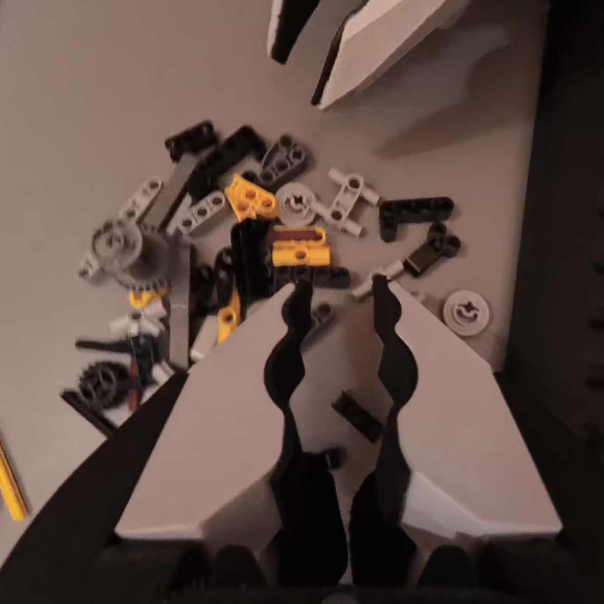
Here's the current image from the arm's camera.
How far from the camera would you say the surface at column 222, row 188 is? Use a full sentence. The estimated depth of the surface at column 222, row 188 from the camera is 19.6 centimeters.
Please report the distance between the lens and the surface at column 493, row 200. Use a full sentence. The distance between the camera and the surface at column 493, row 200 comes out to 17.5 centimeters.
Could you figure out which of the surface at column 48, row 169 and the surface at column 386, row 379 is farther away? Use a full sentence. Comparing the surface at column 386, row 379 and the surface at column 48, row 169, the more distant object is the surface at column 48, row 169.
